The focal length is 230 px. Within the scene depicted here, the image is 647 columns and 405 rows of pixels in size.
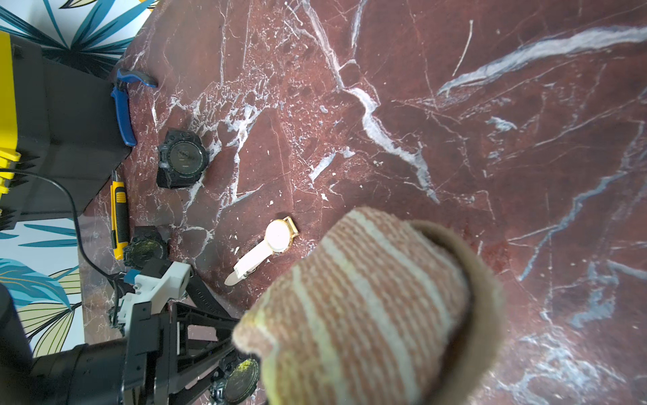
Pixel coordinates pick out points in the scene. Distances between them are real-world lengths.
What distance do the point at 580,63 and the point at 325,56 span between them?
0.17m

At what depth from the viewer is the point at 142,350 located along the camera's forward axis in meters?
0.18

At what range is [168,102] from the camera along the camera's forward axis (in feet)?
1.16

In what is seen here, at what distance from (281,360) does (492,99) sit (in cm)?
18.2

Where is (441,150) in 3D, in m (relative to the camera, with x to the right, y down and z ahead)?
(0.089, -0.033, 0.163)

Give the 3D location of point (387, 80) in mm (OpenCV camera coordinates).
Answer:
(56, -89, 182)

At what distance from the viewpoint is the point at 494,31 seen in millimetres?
147

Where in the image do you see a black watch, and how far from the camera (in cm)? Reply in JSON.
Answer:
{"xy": [241, 384], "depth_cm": 23.1}

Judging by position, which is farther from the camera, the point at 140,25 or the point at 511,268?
the point at 140,25

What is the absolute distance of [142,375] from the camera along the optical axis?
0.540 feet

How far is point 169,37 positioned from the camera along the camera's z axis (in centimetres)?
35.3

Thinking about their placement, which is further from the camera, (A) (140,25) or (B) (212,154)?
(A) (140,25)

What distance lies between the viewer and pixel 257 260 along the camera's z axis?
9.38 inches

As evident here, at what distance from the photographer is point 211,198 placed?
0.30 m

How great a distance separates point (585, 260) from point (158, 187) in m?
0.48

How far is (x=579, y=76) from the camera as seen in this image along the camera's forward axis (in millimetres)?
128

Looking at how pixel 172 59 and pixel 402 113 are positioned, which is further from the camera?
pixel 172 59

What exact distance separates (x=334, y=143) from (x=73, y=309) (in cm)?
82.6
